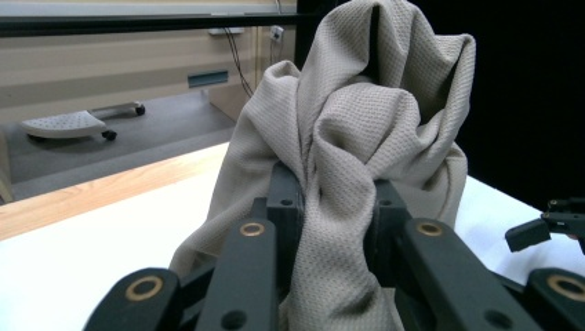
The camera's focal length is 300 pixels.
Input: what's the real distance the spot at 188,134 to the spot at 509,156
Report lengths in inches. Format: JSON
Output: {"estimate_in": 61.2}
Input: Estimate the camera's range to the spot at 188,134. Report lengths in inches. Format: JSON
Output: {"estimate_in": 69.4}
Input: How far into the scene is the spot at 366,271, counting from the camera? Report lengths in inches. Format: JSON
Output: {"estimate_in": 3.1}
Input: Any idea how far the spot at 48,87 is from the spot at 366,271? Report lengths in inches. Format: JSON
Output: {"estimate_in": 57.0}
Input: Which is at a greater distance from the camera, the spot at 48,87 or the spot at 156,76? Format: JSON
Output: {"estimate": "spot at 156,76"}
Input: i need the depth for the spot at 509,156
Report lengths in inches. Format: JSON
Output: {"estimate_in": 39.8}
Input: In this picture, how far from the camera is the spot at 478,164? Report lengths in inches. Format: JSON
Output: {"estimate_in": 43.6}
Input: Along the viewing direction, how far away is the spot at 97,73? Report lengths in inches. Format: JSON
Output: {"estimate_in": 47.4}
